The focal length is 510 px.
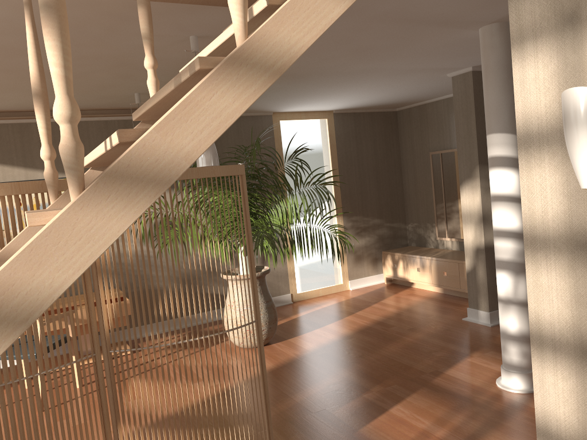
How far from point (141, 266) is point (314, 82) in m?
2.74

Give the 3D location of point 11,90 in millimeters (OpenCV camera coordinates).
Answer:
(-2255, -1035, 4069)

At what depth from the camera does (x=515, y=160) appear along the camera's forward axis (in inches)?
129

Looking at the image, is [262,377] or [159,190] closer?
[159,190]

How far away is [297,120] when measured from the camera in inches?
255

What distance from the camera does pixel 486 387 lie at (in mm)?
3491

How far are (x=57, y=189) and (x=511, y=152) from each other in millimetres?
2681

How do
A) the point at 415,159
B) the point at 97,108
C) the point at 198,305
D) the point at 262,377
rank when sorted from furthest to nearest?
the point at 415,159, the point at 198,305, the point at 97,108, the point at 262,377

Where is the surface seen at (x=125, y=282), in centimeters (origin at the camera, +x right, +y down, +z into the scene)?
(-182, 67, 551)

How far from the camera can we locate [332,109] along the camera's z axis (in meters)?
6.52

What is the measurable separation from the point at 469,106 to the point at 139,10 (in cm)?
349

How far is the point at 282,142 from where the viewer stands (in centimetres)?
637

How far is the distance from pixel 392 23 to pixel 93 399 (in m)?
2.56

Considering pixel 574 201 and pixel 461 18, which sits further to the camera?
pixel 461 18

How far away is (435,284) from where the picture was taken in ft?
20.1

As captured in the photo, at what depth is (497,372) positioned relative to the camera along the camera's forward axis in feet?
12.2

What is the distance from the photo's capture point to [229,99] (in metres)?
1.22

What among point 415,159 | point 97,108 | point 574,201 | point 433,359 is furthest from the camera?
point 415,159

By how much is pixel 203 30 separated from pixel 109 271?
159cm

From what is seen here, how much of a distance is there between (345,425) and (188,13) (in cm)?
257

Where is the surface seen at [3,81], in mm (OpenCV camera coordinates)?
(-2140, -1022, 3755)

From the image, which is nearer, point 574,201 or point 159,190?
point 159,190

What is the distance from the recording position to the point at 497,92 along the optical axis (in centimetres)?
325
